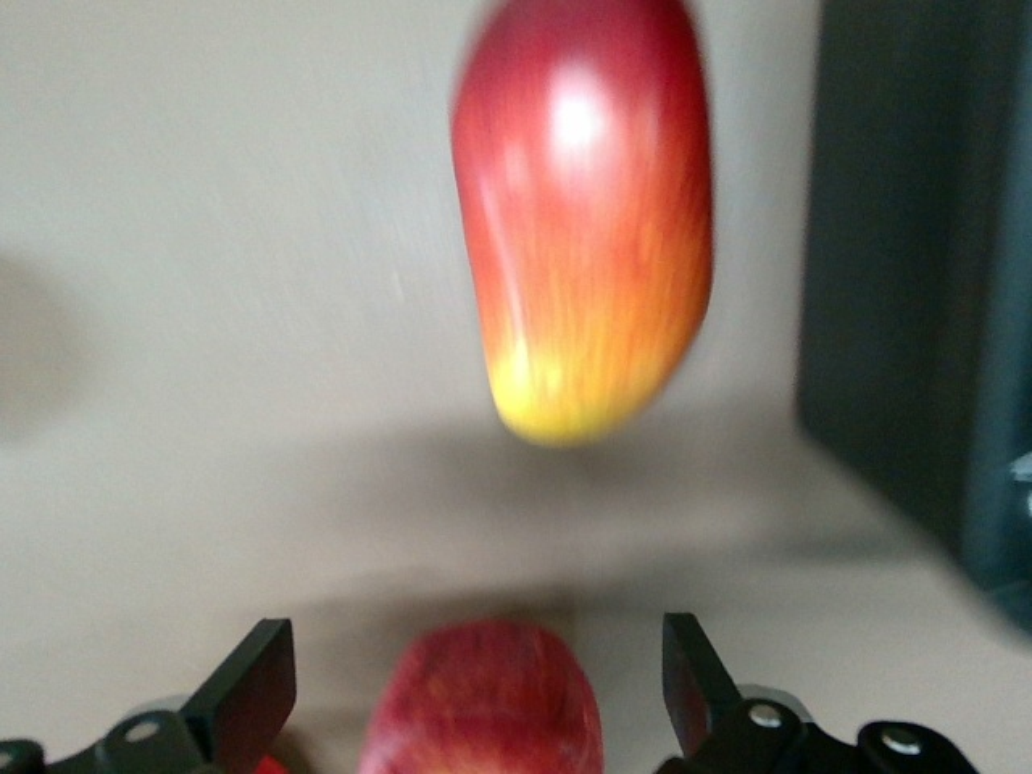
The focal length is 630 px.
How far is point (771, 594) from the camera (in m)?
0.199
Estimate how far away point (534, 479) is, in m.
0.199
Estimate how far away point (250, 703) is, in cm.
12.7
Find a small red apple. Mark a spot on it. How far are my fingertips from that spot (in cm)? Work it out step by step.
Where the fingertips would meet: pixel (481, 630), depth: about 16.4 cm
Small red apple: pixel (481, 716), depth: about 14.9 cm
Ahead = object depth - fingertip depth = 14.9 - 16.4 = -1.5 cm
Right of the fingertips: about 0.1 cm
Down from the fingertips: about 1.5 cm
Distance = sqrt(ahead^2 + right^2 + down^2) = sqrt((-1.5)^2 + 0.1^2 + 1.5^2) = 2.1 cm
